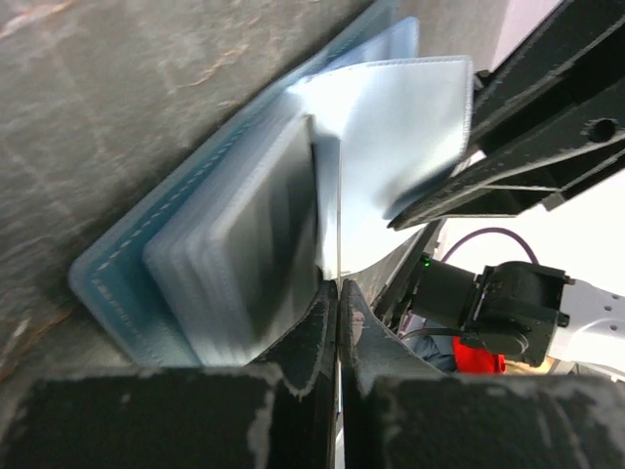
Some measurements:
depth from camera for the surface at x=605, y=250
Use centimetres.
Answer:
Approximately 62.2 cm.
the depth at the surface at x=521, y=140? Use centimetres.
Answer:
Roughly 14.9 cm.
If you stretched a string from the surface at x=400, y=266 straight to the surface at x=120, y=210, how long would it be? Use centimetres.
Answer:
Somewhere around 33.9 cm.
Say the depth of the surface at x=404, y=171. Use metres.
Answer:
Looks like 0.161 m.
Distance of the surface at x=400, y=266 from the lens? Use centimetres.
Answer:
Roughly 40.5 cm.
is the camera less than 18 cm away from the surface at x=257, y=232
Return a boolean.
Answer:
true
